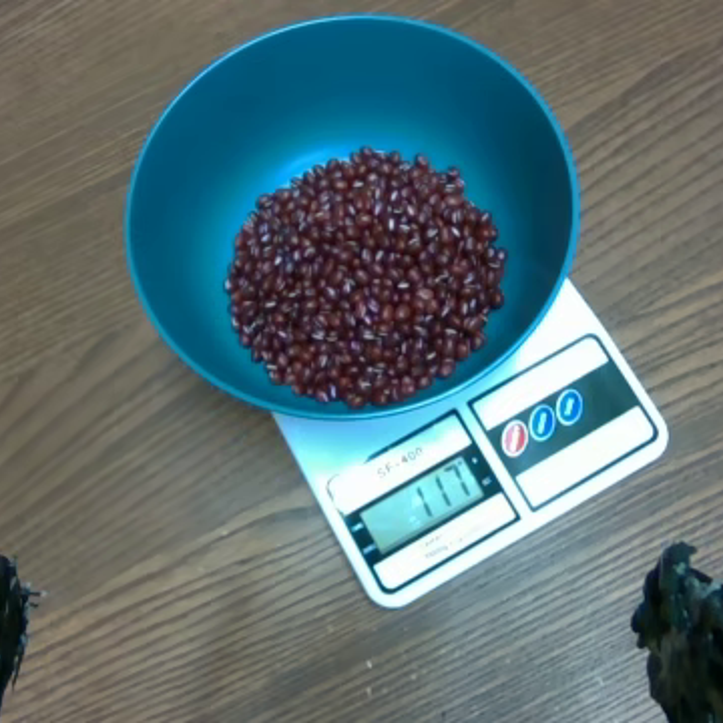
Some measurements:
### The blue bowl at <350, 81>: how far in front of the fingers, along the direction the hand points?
9.5 inches

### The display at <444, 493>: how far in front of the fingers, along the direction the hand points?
6.4 inches

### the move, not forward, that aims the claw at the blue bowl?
0.2 inches to the right, 2.3 inches up

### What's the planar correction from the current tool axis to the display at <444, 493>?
1.8 inches to the right, 4.2 inches down

